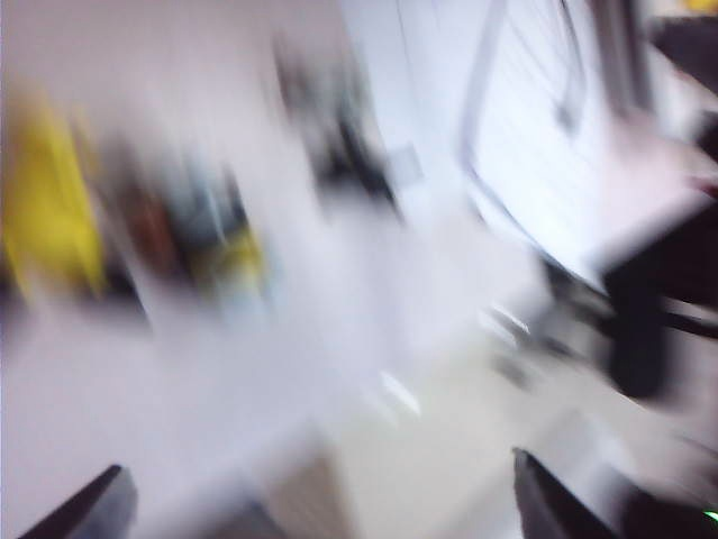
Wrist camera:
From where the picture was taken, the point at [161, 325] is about 214 millimeters away.
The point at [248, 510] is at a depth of 233 millimeters.
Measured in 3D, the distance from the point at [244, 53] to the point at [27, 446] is 189 millimeters.
